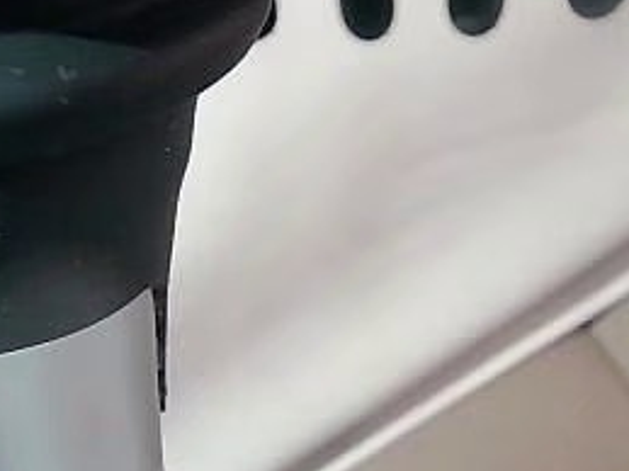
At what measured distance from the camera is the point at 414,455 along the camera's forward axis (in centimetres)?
31.6

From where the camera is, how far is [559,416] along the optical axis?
314 millimetres

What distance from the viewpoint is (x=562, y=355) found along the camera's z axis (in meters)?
0.32

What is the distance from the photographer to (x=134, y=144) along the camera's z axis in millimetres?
58

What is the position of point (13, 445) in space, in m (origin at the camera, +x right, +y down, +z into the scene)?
(-0.024, 0.017, 0.063)

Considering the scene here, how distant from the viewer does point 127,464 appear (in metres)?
0.07

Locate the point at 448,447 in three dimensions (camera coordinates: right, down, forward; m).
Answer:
(0.056, 0.088, 0.315)

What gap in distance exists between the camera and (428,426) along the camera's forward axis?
31.5cm

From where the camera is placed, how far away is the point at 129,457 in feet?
0.22

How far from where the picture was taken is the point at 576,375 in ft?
1.03

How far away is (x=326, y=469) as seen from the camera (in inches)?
12.03

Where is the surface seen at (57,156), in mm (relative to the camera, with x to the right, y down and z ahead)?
(-17, -5, 53)
